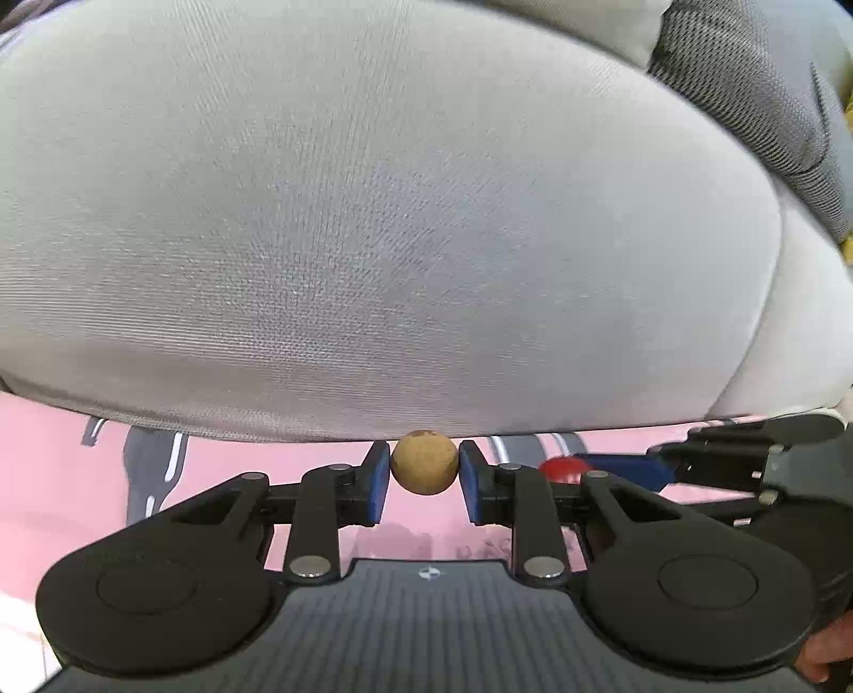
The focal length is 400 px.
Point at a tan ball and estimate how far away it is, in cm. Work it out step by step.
Position in the image: (425, 462)
Endpoints: (424, 430), (424, 495)
Apparent size = 495 - 430 = 65 px
Real size ~ 2.3 cm
Depth = focal length * real size / apparent size = 400 * 2.3 / 65 = 14.2 cm
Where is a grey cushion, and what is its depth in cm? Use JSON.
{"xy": [373, 214], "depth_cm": 16.6}
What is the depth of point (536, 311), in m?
0.213
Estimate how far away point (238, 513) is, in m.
0.074
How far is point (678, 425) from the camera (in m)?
0.323
